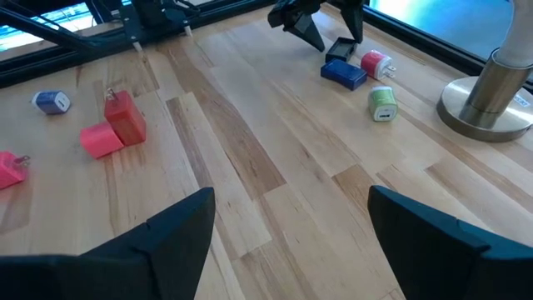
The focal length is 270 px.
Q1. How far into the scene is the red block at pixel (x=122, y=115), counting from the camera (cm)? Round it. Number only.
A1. 33

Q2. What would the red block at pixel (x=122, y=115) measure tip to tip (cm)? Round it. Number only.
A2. 7

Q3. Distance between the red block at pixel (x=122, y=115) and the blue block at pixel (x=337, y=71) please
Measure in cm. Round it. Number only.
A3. 30

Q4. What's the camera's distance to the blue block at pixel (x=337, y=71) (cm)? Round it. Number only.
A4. 40

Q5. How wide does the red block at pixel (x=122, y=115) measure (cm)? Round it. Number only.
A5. 4

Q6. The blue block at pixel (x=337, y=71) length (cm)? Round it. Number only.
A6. 6

